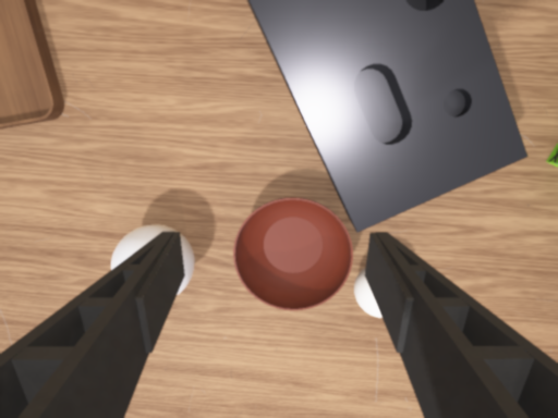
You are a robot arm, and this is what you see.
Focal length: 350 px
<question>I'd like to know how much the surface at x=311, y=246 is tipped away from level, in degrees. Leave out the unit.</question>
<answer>0</answer>
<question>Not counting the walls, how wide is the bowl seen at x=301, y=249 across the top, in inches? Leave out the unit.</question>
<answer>3.3</answer>
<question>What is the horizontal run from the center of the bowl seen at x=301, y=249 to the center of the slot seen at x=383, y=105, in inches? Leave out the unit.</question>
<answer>4.6</answer>
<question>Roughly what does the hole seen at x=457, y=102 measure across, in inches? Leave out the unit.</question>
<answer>0.6</answer>
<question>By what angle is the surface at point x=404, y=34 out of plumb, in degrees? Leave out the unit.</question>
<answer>90</answer>
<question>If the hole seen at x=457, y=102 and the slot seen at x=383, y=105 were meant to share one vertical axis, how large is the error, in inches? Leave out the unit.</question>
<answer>1.7</answer>
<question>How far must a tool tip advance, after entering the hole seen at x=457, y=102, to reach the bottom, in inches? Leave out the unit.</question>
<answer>0.3</answer>
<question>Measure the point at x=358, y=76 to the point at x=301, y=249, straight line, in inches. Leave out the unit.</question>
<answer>5.1</answer>
